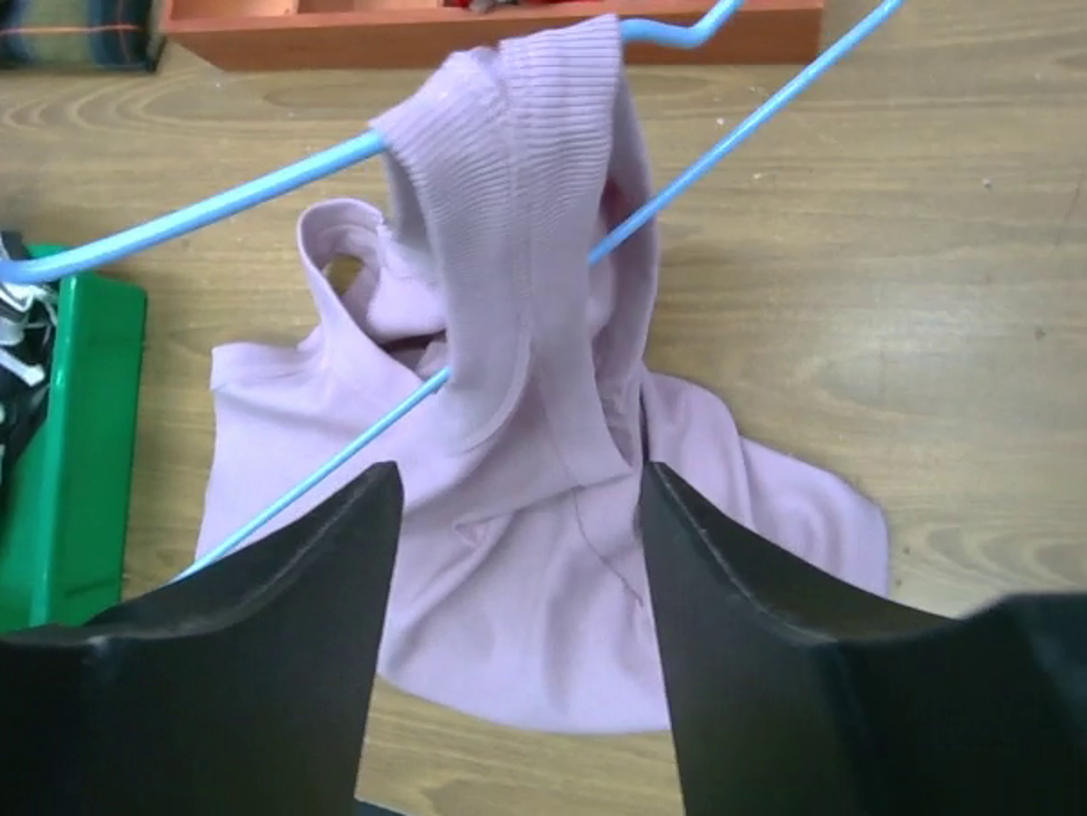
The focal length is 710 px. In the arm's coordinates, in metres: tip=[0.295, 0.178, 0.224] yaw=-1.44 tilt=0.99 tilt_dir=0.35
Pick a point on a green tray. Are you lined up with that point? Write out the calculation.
Green tray: pixel (55, 571)
Going straight down, the gripper lands at: (670, 460)
Offset right in the image ≈ -0.330 m
Offset up in the image ≈ -0.060 m
Image right, in the arm's axes = (cos(yaw), sin(yaw)) = (cos(-1.44), sin(-1.44)) = (0.130, -0.991)
Image up, in the arm's axes = (-sin(yaw), cos(yaw)) = (0.991, 0.130)
Move = offset right × image right + offset up × image up = -0.330 × (0.130, -0.991) + (-0.060) × (0.991, 0.130) = (-0.102, 0.319) m
Target = tip + move = (0.295, 0.178) + (-0.102, 0.319) = (0.193, 0.497) m
Length of the move = √((-0.102)² + 0.319²) = 0.335 m
Lined up (within 0.02 m)? 0.335 ≥ 0.02, so no
